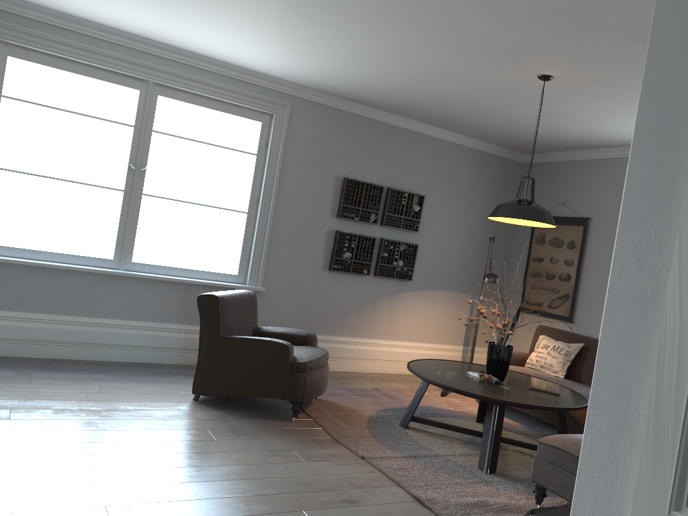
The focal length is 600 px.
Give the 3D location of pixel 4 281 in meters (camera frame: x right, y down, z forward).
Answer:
(-2.68, 0.22, 4.70)

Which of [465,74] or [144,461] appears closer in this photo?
[144,461]

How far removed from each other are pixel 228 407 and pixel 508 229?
432 cm

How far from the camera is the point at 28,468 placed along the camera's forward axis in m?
2.82

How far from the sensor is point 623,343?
1.35 metres

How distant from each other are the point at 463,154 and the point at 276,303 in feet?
9.08

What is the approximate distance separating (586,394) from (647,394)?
376 centimetres

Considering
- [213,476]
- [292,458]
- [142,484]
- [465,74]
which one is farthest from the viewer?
[465,74]

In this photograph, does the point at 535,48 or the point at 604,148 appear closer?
the point at 535,48

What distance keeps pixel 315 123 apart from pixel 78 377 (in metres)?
3.13

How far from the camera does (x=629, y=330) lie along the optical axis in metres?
1.34

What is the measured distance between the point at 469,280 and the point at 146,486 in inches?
193

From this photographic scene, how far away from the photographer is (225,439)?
12.0 ft

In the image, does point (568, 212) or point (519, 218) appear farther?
point (568, 212)

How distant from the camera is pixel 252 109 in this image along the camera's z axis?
5613 mm

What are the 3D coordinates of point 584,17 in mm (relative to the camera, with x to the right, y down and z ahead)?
(1324, -1306, 3283)

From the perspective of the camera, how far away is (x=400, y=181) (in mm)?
6423

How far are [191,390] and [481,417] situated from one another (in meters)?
2.37

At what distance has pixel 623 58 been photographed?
3.78m

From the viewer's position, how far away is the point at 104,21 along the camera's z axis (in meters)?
4.71

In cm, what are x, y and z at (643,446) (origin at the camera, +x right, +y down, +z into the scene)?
(63, 40, 125)

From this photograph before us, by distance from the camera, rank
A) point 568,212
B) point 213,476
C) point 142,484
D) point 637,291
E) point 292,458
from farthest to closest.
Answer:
point 568,212
point 292,458
point 213,476
point 142,484
point 637,291

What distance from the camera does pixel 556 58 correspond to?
3.96 metres
